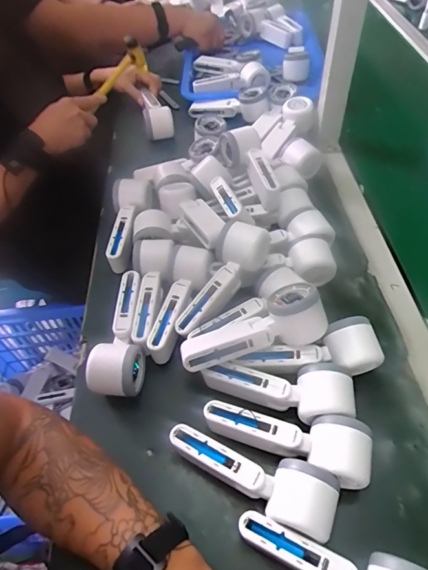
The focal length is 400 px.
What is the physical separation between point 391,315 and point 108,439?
1.229 ft

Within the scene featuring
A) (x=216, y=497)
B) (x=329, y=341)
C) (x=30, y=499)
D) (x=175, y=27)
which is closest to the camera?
(x=30, y=499)

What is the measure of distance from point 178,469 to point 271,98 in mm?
680

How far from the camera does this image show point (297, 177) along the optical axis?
62.5 cm

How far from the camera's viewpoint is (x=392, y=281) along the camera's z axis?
549 millimetres

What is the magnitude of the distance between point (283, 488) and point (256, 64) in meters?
0.80

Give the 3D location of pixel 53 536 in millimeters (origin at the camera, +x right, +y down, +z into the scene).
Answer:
(-138, 217, 343)

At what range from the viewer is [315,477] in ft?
1.18

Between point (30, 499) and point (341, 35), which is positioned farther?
point (341, 35)

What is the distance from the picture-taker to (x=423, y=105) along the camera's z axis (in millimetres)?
1515

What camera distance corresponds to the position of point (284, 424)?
40.0 cm

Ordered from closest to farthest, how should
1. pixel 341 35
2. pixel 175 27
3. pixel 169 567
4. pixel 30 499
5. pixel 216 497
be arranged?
pixel 169 567 → pixel 30 499 → pixel 216 497 → pixel 341 35 → pixel 175 27

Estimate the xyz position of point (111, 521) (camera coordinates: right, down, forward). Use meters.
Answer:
(-0.087, 0.200, 0.337)

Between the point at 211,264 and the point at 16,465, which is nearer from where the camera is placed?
the point at 16,465

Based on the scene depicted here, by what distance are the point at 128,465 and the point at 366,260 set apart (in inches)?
15.72

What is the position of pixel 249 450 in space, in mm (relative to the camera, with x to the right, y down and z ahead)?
(36, 171, 410)

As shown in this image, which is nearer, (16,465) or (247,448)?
(16,465)

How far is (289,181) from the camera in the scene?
0.61 metres

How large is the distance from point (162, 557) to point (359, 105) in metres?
1.64

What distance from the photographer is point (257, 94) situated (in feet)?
2.54

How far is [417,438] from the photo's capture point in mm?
418

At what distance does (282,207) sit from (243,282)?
14.2 centimetres

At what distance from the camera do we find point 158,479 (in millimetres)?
420
